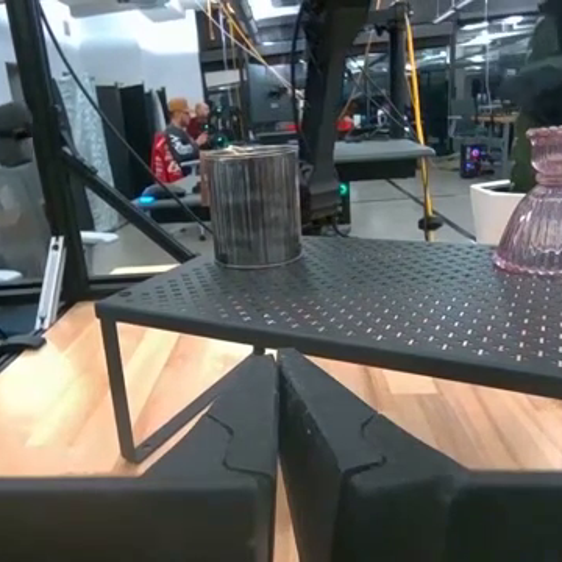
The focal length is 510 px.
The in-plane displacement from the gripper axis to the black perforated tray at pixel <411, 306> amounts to 9.7 cm right and 6.2 cm down.
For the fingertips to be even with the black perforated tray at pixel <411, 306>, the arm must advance 18.1 cm.
